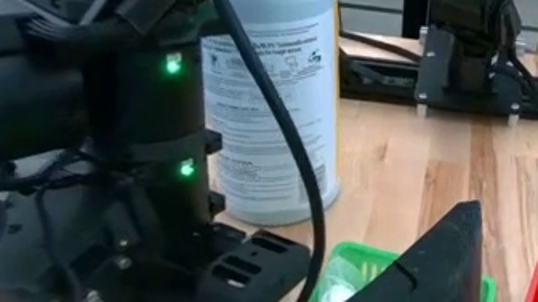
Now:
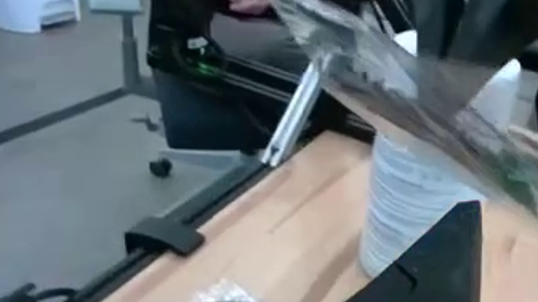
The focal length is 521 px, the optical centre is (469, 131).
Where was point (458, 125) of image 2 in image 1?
moved
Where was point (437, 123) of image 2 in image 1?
moved
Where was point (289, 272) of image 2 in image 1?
hidden
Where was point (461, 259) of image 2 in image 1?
on the gripper
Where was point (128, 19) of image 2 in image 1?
out of view
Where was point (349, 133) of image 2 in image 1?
hidden
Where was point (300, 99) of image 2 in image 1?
hidden
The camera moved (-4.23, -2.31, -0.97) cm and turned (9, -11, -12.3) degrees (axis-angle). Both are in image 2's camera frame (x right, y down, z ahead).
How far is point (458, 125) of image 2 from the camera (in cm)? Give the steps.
Same point in image 1: it moved, so can't triangulate
Depth by eye ≈ 14.7 cm
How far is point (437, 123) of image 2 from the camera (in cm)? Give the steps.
Same point in image 1: it moved, so can't triangulate
Depth by eye ≈ 14.8 cm
